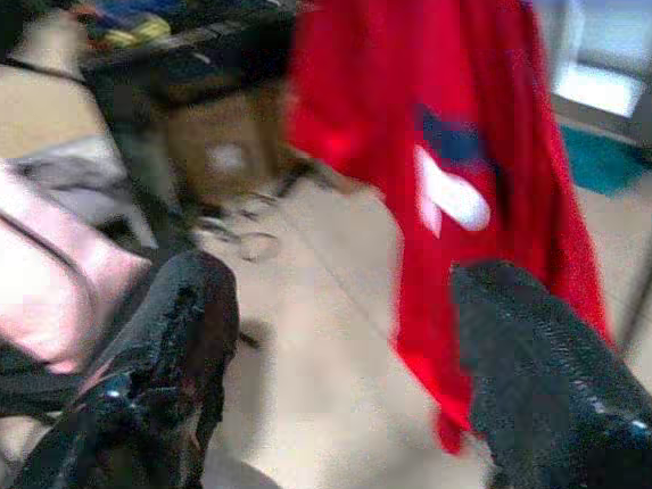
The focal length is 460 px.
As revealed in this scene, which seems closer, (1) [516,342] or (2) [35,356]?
(1) [516,342]

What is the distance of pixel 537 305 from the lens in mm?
76

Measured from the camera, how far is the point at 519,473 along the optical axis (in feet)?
0.23

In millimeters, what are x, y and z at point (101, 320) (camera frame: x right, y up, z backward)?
(-409, -138, -826)

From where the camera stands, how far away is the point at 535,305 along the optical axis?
0.250ft

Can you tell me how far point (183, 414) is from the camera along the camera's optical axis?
0.07 metres

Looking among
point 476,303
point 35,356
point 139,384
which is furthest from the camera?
point 35,356

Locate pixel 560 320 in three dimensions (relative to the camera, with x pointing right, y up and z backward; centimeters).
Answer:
(3.6, -1.2, -7.2)

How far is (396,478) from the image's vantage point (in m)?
0.90

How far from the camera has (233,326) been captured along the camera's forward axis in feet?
0.30

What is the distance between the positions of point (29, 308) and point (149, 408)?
2.760 ft

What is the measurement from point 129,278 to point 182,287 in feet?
2.93

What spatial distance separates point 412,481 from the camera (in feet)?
2.90

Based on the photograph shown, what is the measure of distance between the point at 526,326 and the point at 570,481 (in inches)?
0.85

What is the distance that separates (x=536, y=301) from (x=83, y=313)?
2.841ft

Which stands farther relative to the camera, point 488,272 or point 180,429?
point 488,272

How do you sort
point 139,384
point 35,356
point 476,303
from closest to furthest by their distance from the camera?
point 139,384, point 476,303, point 35,356

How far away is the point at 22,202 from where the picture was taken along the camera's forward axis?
2.580ft

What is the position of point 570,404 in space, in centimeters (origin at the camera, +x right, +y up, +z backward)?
(3.3, -2.1, -6.2)

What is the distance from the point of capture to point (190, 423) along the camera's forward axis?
0.07m

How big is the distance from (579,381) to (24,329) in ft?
2.90

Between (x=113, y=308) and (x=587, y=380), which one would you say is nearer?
(x=587, y=380)
